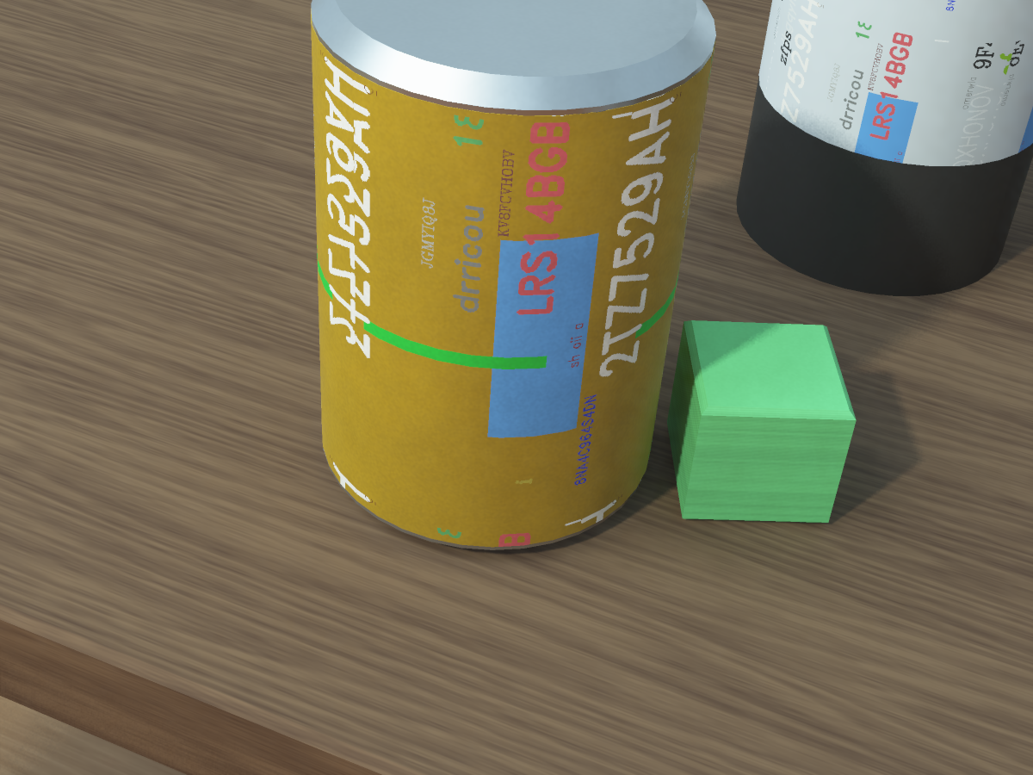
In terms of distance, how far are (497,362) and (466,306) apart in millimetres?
14

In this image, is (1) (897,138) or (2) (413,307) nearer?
(2) (413,307)

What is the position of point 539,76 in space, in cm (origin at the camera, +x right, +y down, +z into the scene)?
(0.4, -5.1, 24.3)

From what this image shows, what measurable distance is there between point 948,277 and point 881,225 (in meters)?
0.027

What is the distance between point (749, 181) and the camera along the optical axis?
409mm

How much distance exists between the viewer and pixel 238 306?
373mm

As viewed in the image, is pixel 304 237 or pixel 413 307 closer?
pixel 413 307

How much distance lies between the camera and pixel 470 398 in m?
0.281

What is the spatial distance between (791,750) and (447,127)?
0.131 metres

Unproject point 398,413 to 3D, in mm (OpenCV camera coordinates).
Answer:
(-23, 5, 289)

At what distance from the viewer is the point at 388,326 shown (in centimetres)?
27.7

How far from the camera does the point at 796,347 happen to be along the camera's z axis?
320 mm

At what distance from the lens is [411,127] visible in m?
0.248

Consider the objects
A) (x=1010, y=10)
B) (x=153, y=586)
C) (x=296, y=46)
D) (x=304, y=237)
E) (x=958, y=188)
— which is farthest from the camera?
(x=296, y=46)

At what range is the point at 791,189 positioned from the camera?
0.390 metres

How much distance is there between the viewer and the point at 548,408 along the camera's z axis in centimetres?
28.4

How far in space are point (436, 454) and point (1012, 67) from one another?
0.175m

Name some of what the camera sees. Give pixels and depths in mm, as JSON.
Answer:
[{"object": "cube", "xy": [758, 422], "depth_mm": 304}]
